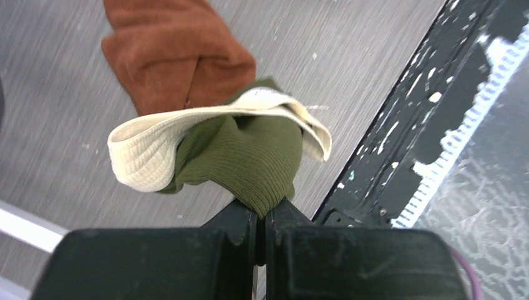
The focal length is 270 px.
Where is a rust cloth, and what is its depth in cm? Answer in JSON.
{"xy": [182, 65], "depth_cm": 32.4}
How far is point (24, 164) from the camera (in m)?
0.383
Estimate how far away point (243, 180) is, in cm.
10.5
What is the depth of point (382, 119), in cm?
37.3
